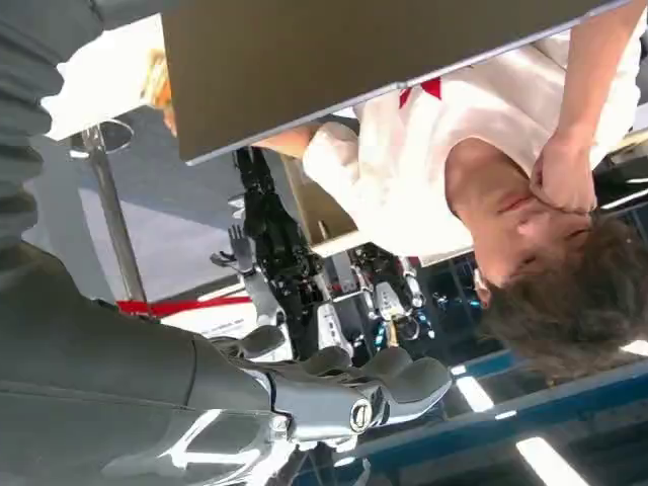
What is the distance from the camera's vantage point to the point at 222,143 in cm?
23.1

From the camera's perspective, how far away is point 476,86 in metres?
0.660

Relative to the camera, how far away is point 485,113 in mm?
662

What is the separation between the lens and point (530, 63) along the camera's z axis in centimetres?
64.1
